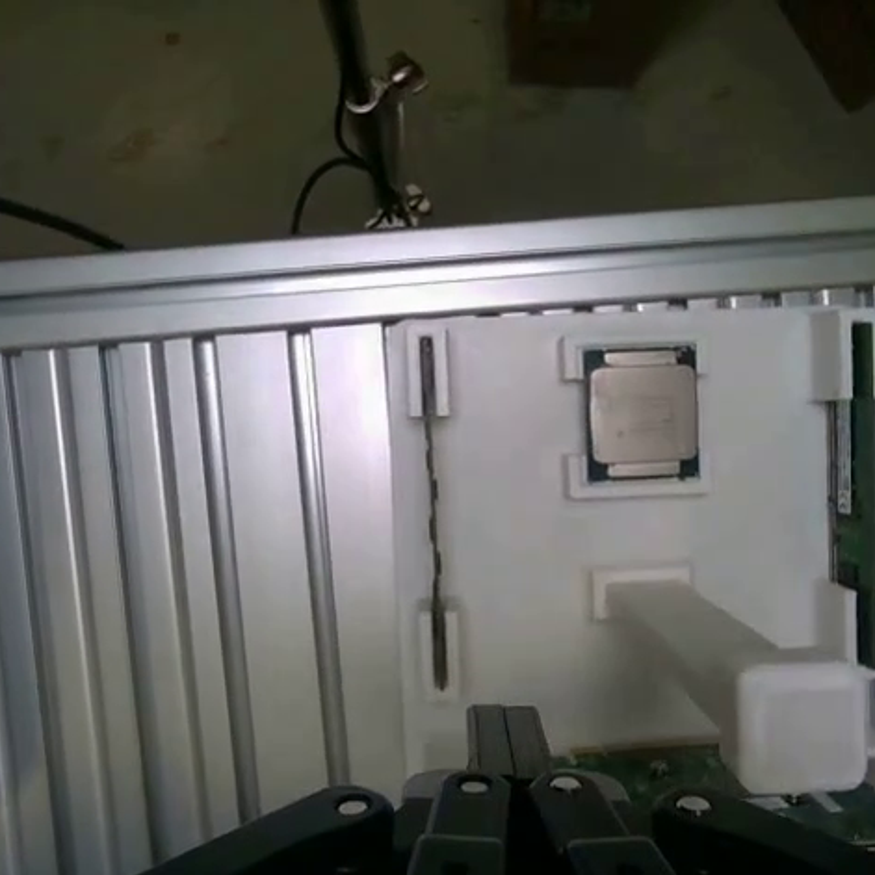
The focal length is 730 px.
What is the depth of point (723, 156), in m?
1.164
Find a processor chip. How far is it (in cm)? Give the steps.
Position in the image: (643, 391)
Edges: (639, 350), (643, 478)
Size in pixels = √((643 − 639)² + (478 − 350)²) = 128 px
True size ≈ 5.1 cm
Depth = focal length × true size / size in pixels = 730 × 5.1 / 128 = 29.1 cm
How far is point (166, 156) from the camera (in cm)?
115.3
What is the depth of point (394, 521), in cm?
30.3
